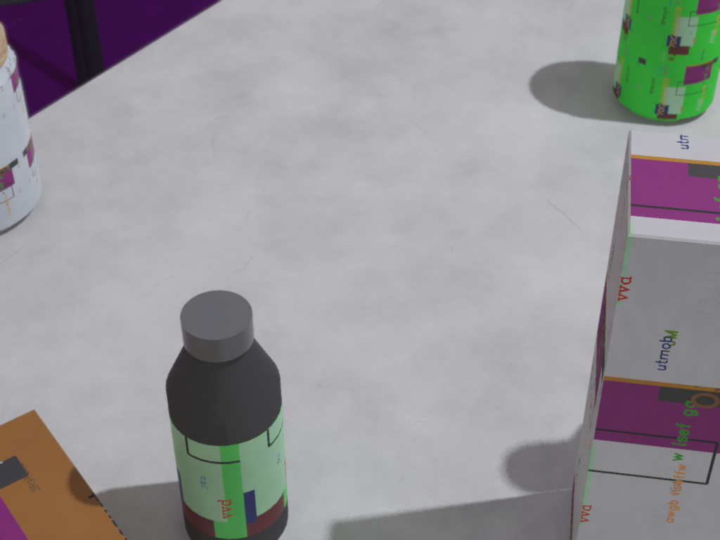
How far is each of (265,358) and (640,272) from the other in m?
0.176

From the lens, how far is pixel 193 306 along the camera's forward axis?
22.30 inches

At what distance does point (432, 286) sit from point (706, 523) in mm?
250

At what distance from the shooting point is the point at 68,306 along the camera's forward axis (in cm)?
76.1

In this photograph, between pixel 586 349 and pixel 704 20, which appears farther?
pixel 704 20

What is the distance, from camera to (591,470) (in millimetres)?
557

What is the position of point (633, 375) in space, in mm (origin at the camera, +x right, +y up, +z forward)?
(104, -40, 517)

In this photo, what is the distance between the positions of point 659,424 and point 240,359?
172 millimetres

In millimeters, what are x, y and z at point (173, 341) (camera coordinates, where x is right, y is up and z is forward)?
(-102, -39, 740)

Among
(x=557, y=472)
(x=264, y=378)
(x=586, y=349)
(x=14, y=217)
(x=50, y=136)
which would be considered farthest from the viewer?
(x=50, y=136)

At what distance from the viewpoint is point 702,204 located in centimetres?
48.5

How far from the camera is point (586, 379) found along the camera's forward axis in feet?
2.356

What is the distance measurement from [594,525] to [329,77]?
444 millimetres

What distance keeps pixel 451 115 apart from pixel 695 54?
0.528 feet

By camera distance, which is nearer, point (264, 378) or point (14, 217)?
point (264, 378)

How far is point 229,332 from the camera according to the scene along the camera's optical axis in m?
0.555

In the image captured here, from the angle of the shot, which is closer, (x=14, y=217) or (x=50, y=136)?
(x=14, y=217)

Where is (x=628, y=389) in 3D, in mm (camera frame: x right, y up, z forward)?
(104, -46, 522)

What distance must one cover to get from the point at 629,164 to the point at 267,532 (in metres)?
0.250

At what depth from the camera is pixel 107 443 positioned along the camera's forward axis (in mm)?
686

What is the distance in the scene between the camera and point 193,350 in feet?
1.837

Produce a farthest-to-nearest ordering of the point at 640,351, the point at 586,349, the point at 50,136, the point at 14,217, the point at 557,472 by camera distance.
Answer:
the point at 50,136
the point at 14,217
the point at 586,349
the point at 557,472
the point at 640,351

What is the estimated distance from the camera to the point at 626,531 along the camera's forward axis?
0.579m
